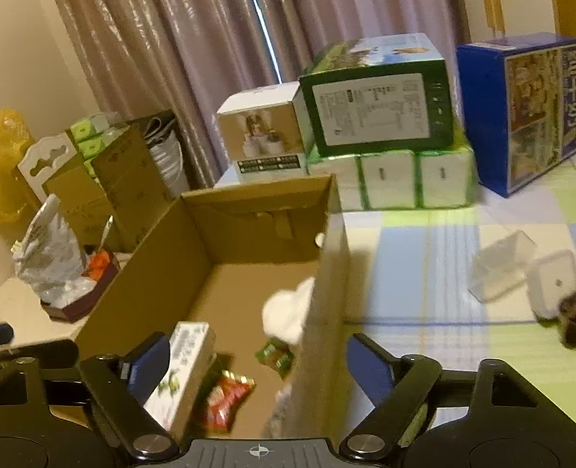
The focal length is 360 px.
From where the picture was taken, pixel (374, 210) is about 566 millimeters away.
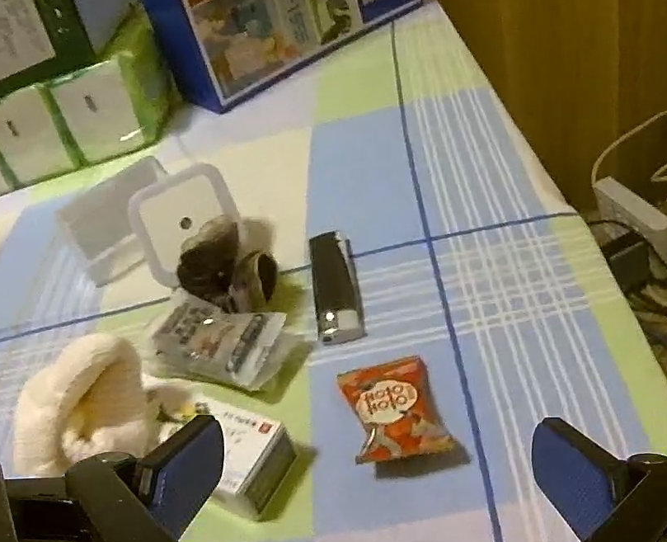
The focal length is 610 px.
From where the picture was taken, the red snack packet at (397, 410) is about 262 millimeters away.
